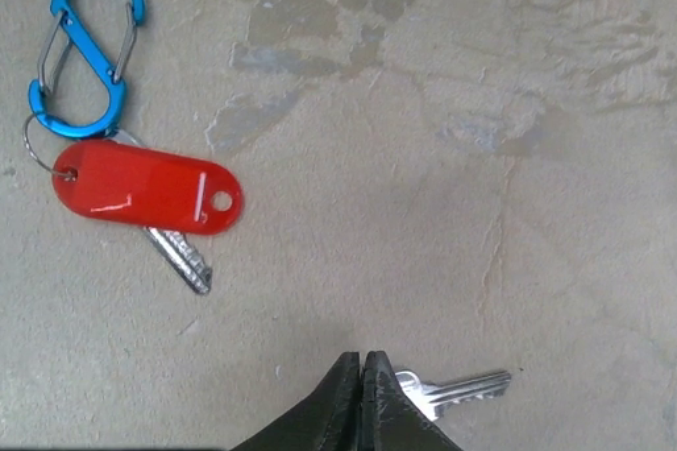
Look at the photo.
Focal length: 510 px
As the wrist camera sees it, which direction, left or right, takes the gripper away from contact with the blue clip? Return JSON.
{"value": "right"}
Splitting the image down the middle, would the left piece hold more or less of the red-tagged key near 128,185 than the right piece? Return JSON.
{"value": "more"}
